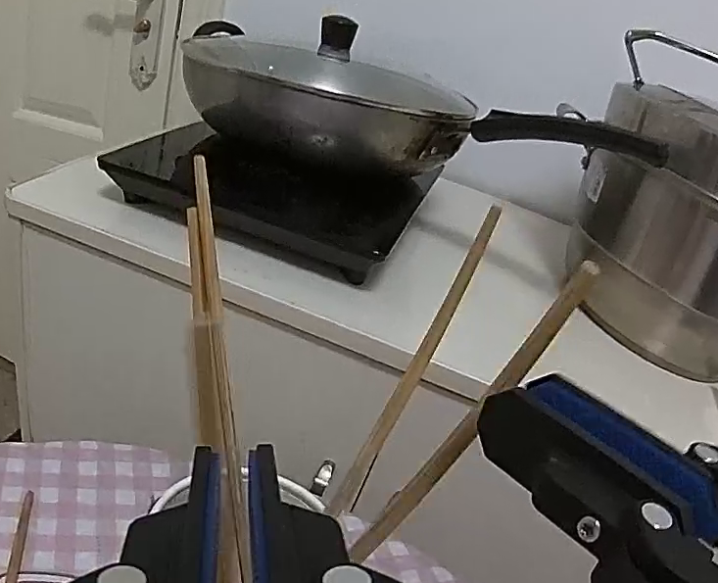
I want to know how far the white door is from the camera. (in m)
0.925m
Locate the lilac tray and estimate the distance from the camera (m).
I don't see a lilac tray.
